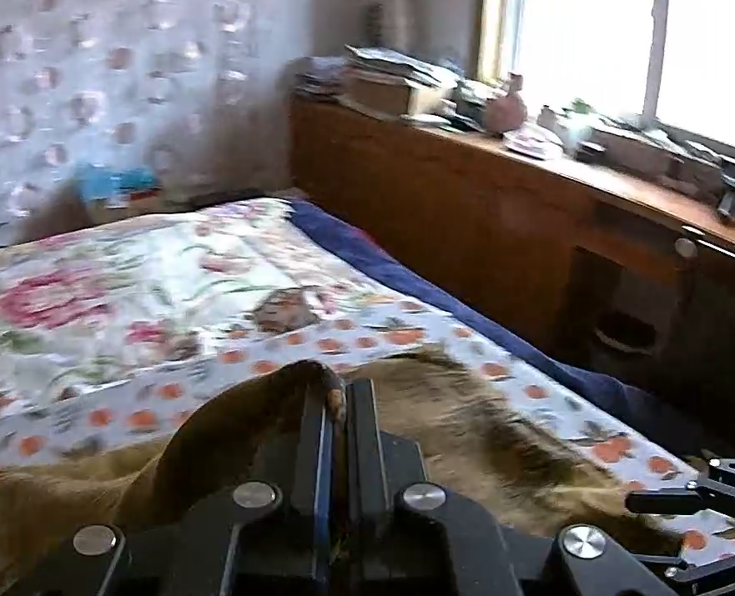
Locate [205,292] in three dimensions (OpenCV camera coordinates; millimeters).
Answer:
(-357, -11, 1107)

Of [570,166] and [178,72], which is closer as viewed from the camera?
[570,166]

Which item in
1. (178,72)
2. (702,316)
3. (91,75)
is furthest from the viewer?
(178,72)

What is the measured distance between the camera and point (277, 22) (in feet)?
6.732

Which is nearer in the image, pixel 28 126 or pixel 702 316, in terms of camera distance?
pixel 702 316

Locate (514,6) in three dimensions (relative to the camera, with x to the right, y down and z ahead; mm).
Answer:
(625, -1196, 1838)

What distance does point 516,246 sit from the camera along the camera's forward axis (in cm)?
161.6

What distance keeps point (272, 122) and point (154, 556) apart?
7.809 ft

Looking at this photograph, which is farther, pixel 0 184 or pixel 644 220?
pixel 0 184

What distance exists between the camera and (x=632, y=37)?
153.5 cm

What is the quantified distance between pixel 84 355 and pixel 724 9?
6.776ft

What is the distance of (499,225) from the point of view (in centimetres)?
164.5

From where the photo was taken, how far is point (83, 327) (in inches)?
36.34

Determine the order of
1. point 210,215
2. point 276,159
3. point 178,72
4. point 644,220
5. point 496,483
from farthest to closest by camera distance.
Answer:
point 276,159
point 178,72
point 210,215
point 644,220
point 496,483

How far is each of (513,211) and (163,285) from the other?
42.04 inches

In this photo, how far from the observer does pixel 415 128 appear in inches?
70.44

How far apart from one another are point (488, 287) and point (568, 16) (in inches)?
43.95

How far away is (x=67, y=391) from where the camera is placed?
2.455ft

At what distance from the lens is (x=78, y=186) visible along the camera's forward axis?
1.812 m

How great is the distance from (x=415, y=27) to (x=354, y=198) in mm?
848

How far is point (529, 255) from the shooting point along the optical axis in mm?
1587

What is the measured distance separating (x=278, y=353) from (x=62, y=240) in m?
1.091

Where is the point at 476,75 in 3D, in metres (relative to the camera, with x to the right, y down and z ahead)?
(0.465, -0.921, 1.986)
